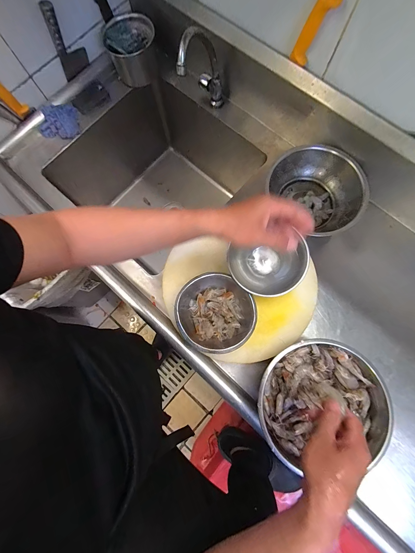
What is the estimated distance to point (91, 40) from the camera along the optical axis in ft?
2.338

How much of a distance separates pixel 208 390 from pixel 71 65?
1.454 m

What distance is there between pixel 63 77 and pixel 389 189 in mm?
1005

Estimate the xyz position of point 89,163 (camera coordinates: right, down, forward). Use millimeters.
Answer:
(-407, -387, 831)

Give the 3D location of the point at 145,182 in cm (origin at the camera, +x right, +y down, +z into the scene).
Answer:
(-28.1, -43.1, 110.2)

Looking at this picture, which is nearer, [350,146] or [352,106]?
[352,106]

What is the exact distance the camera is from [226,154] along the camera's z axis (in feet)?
3.345

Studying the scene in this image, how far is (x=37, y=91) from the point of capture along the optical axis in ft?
2.346

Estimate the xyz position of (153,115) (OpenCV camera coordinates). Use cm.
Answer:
(-18.2, -54.3, 81.3)

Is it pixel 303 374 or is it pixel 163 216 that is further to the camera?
pixel 303 374

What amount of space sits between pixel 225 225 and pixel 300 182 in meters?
0.461

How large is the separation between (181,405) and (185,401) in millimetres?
30

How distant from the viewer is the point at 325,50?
505mm

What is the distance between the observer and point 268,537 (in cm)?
28.7

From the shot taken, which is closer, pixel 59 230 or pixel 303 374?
pixel 59 230

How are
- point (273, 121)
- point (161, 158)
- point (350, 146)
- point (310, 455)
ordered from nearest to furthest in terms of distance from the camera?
point (310, 455), point (350, 146), point (273, 121), point (161, 158)

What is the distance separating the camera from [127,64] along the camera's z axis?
711mm

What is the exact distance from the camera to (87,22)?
0.678m

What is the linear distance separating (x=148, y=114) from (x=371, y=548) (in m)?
1.503

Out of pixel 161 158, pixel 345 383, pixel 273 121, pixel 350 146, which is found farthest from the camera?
pixel 161 158

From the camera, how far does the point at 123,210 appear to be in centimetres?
36.4

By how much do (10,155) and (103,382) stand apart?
2.635 feet

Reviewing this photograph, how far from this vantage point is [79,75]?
2.465ft
